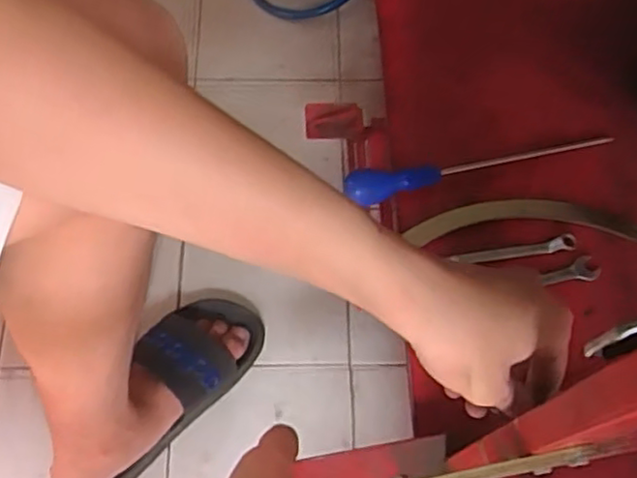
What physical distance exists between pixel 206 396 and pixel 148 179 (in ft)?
1.48

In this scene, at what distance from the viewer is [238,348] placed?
2.400 ft

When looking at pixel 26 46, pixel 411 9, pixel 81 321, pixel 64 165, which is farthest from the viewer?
pixel 411 9

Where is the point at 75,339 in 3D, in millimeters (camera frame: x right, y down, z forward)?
(-171, 70, 465)

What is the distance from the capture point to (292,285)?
790mm

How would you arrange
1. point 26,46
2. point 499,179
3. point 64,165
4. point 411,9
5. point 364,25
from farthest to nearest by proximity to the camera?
point 364,25 → point 411,9 → point 499,179 → point 64,165 → point 26,46

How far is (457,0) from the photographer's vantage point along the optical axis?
2.372ft

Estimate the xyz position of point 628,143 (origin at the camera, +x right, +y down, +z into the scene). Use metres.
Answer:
(0.305, -0.094, 0.654)

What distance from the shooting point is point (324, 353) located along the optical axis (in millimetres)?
755

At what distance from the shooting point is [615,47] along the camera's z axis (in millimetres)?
662

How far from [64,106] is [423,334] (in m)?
0.18

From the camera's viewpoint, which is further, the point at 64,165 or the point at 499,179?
the point at 499,179

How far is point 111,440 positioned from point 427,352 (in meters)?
0.41

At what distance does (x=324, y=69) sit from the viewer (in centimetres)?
90.7

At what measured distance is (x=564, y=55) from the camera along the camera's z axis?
674mm

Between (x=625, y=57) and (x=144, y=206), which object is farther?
(x=625, y=57)

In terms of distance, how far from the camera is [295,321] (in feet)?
2.54

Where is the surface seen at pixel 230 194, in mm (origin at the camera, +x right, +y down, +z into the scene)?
(-38, -20, 289)

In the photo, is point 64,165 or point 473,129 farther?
point 473,129

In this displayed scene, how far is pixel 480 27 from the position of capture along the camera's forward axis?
0.71 m

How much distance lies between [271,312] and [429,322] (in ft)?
1.61

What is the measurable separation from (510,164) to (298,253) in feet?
1.33

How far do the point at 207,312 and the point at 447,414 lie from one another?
0.31m
